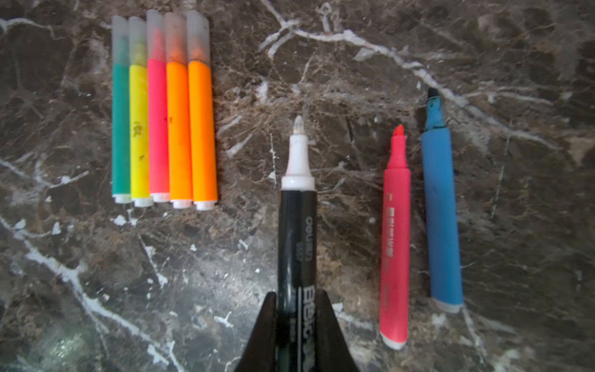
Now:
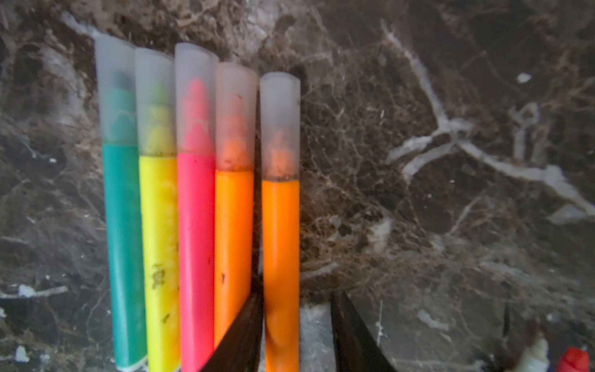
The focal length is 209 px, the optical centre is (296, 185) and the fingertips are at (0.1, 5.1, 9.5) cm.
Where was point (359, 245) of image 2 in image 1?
[252, 101]
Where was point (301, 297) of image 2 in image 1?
[223, 143]
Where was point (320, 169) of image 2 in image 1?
[224, 64]
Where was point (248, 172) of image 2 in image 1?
[183, 65]
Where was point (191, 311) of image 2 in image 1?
[154, 143]
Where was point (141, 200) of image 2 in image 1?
[130, 90]
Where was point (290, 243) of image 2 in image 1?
[204, 95]
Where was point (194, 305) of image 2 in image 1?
[156, 142]
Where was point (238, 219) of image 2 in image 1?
[177, 87]
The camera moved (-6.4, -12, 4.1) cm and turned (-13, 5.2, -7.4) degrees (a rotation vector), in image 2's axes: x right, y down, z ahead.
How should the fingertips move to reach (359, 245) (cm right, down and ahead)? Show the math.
In image 1: (252, 101)
Lens distortion: small
Without the rotation = (252, 101) rotated by (13, -5.2, 7.4) degrees = (241, 29)
Shift in y = 29 - 245 = -216 px
Pixels from centre = 29 - 185 = -156 px
Depth = (focal length × move down - pixels from centre × move ahead) / shift = (209 × (-12) - (-156) × 4.1) / (-216) = (-2508 - (-639.6)) / (-216) = -1868.4 / (-216) = 8.7 cm
Right of the camera ≈ 2.6 cm
Down from the camera ≈ 2.3 cm
Offset = (right, down, depth) - fingertips = (2.6, 2.3, 8.7) - (0.1, 5.1, 9.5) = (2.5, -2.8, -0.8) cm
Between the fingers? no
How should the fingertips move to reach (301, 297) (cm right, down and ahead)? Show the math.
In image 1: (223, 143)
Lens distortion: small
Without the rotation = (223, 143) rotated by (13, -5.2, 7.4) degrees = (204, 76)
Shift in y = 76 - 297 = -221 px
Pixels from centre = 76 - 185 = -109 px
Depth = (focal length × move down - pixels from centre × move ahead) / shift = (209 × (-12) - (-109) × 4.1) / (-221) = (-2508 - (-446.9)) / (-221) = -2061.1 / (-221) = 9.3 cm
Right of the camera ≈ 0.3 cm
Down from the camera ≈ 4.7 cm
Offset = (right, down, depth) - fingertips = (0.3, 4.7, 9.3) - (0.1, 5.1, 9.5) = (0.2, -0.4, -0.2) cm
Between the fingers? yes
